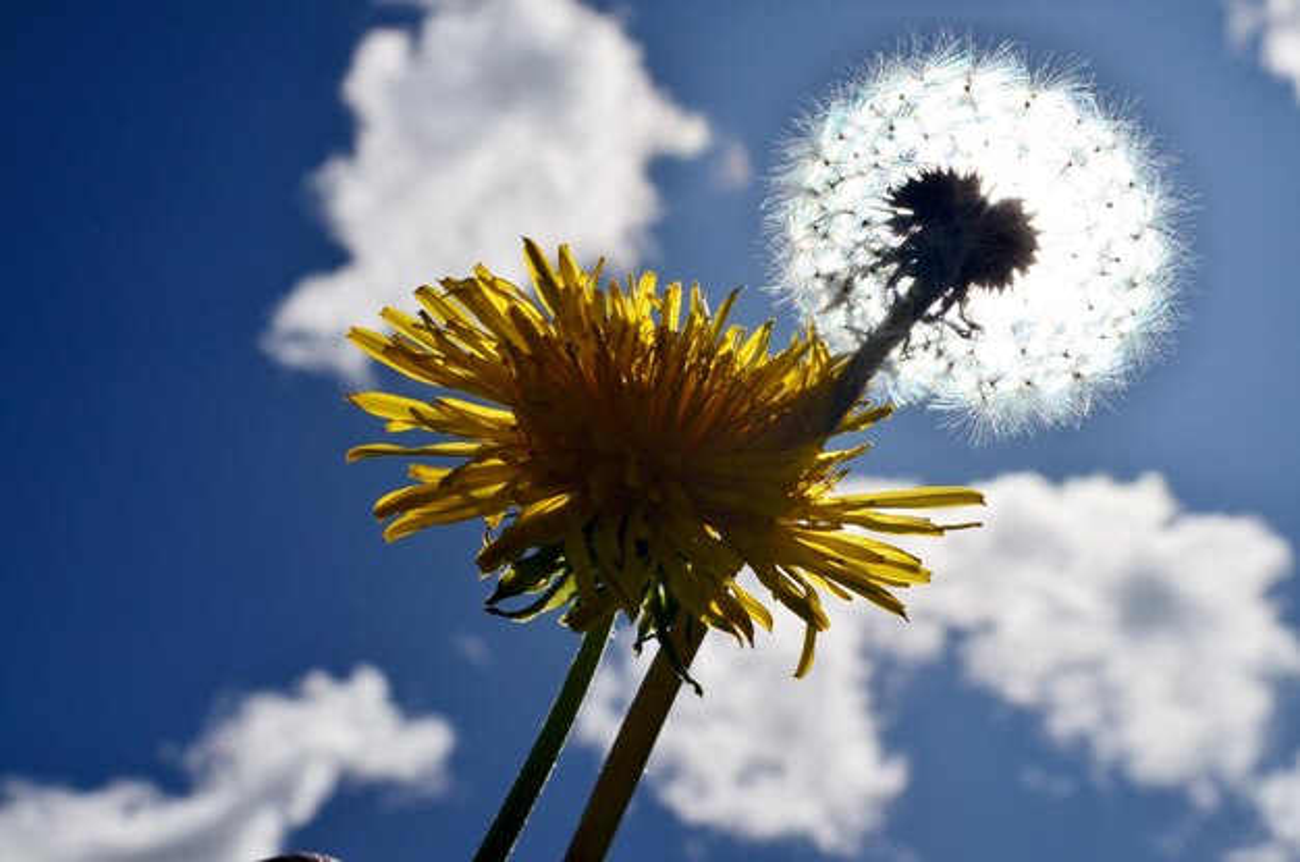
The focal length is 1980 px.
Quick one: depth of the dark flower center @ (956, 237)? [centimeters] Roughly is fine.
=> About 18 cm
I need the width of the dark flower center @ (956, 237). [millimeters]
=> About 14 mm
